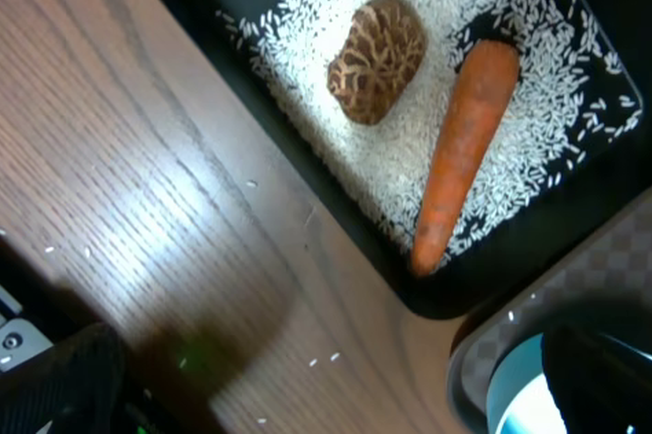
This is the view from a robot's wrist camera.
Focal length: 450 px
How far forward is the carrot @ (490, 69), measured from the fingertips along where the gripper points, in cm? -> It's 14.9 centimetres.
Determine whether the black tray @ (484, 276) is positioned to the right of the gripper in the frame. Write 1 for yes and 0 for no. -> 1
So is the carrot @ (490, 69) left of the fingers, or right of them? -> The carrot @ (490, 69)? right.
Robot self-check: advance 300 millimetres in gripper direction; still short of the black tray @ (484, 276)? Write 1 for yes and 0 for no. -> 0
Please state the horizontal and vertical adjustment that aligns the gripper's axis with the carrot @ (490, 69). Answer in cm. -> In the end effector's frame, pointing the fingers straight at the carrot @ (490, 69) calls for a shift of 7.7 centimetres to the right and 2.9 centimetres up.
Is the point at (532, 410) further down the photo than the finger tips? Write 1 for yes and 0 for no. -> 1.
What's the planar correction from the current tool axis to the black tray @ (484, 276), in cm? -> Move the gripper 8.6 centimetres to the right and 8.3 centimetres down.
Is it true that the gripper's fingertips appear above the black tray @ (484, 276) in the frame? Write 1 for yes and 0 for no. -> 0.
